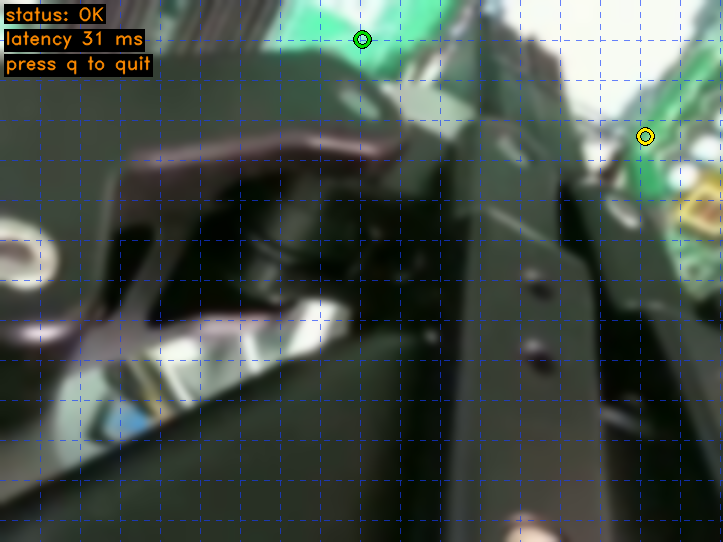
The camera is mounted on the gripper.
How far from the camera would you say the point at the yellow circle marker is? 7.9 inches.
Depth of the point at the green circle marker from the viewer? 7.6 inches.
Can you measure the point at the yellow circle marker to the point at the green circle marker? 2.4 inches.
